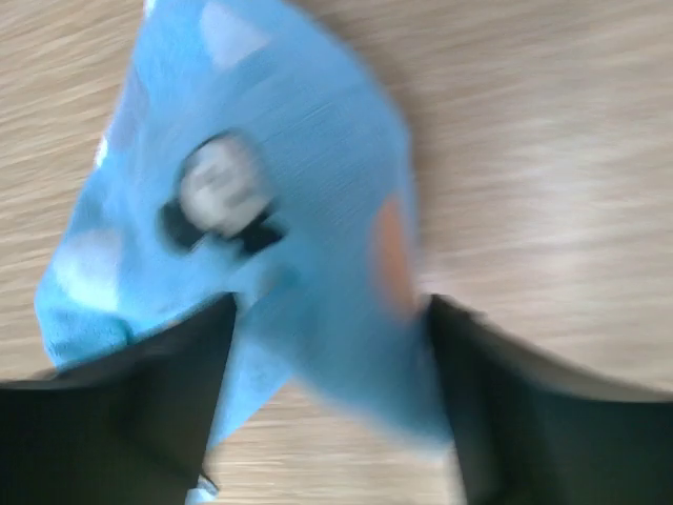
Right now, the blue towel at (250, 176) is 5.8 cm from the gripper tips.
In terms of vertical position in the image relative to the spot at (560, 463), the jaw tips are further up.
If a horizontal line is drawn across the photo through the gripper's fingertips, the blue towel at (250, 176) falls above it.
